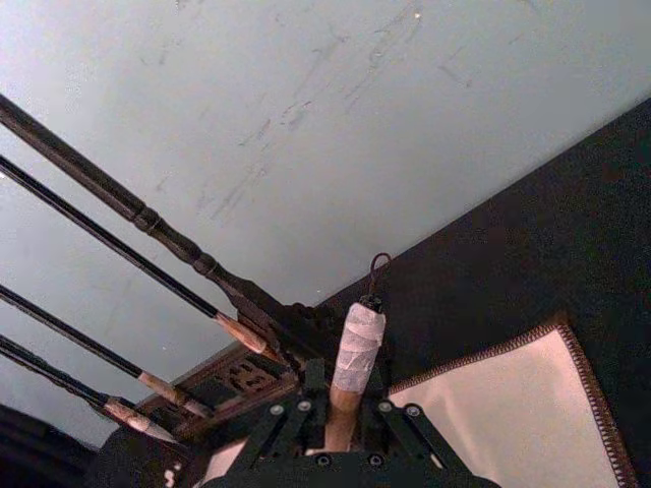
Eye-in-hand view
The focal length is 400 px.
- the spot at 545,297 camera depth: 243 mm
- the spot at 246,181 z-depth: 390 mm
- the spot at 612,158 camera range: 270 mm
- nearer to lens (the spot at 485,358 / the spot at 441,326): The spot at 485,358
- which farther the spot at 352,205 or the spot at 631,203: The spot at 352,205
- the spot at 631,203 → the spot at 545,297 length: 75 mm
